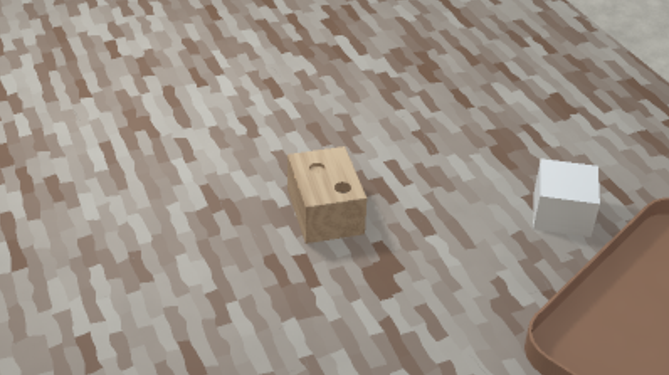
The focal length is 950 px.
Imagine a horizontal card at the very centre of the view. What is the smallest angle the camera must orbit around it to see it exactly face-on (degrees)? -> 50
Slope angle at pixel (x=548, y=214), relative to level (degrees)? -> 90
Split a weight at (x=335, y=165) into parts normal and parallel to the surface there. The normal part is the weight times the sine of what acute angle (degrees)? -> 90
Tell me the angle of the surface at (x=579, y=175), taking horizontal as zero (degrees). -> 0
